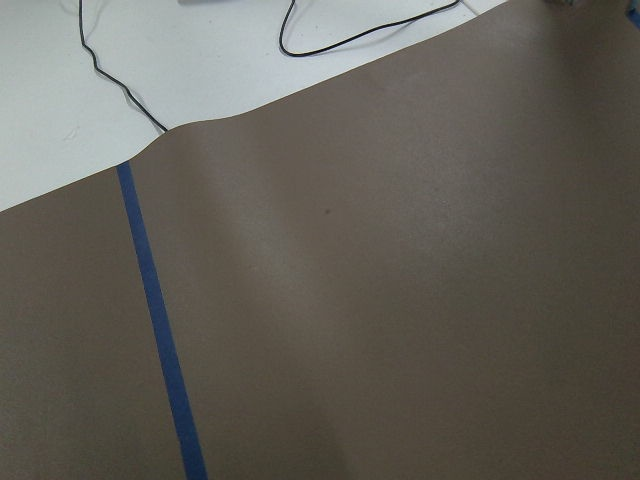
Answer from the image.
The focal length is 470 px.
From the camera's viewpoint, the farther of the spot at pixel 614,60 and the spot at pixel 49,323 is the spot at pixel 614,60.
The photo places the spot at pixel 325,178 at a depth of 0.317 meters.
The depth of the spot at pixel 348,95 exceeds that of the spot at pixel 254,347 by 0.094 meters.
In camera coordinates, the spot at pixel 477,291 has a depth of 0.260 meters.
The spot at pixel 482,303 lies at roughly 0.256 meters from the camera.
